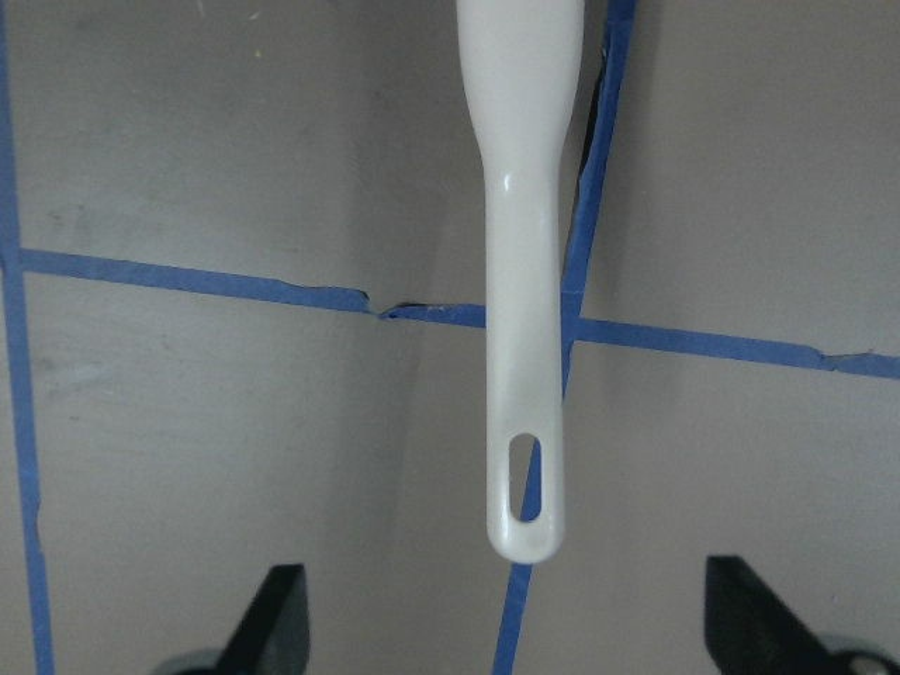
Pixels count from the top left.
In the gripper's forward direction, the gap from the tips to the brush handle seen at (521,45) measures 4.8 centimetres.
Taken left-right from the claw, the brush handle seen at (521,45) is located 0.8 centimetres to the right.
